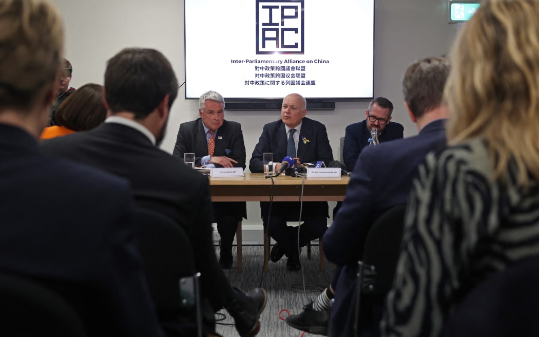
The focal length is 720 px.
If you measured straight from the dark suit jacket at (153, 187) to the man in dark suit at (379, 193) with a ruler, what would you get? Answer in m. Leave out the unit. 0.93
If you measured straight from the point at (67, 229) to the black shoe at (310, 321) with a ruler, what would you get? Answer in m. Leave out the unit. 2.11
If you measured straight from the point at (445, 226) to the point at (25, 23) with a ruler, what would you get? Answer in m. Leave out the unit. 1.33
